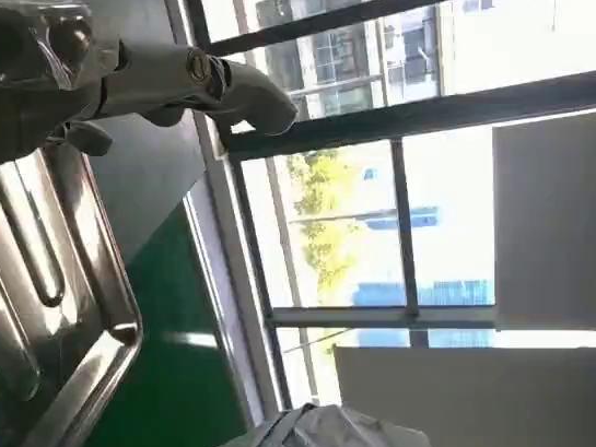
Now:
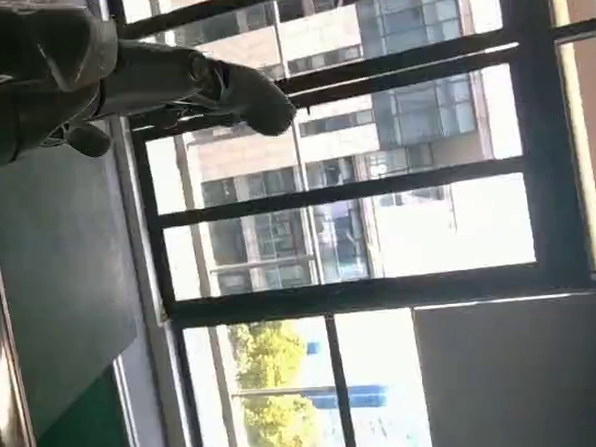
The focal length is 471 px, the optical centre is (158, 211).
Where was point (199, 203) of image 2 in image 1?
[253, 27]
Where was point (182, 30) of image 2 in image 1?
out of view
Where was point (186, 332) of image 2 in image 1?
[244, 165]
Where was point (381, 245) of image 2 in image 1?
[456, 58]
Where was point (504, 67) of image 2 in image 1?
out of view
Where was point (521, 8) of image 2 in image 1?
out of view
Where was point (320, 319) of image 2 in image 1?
[384, 144]
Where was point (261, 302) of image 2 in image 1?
[321, 130]
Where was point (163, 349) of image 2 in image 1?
[219, 183]
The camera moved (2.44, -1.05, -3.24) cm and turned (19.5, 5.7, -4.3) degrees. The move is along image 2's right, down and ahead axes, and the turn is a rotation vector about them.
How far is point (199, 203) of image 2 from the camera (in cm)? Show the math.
Same point in image 1: (253, 27)
Lens distortion: small
Without the rotation = (253, 27) rotated by (-19.5, -5.7, 4.3) degrees = (207, 202)
Shift in x = 207 - 199 = 8 px, too small to triangulate
Depth by eye ≈ 208.2 cm
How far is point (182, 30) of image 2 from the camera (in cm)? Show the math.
Same point in image 1: out of view, so can't triangulate
Depth by eye ≈ 205.7 cm
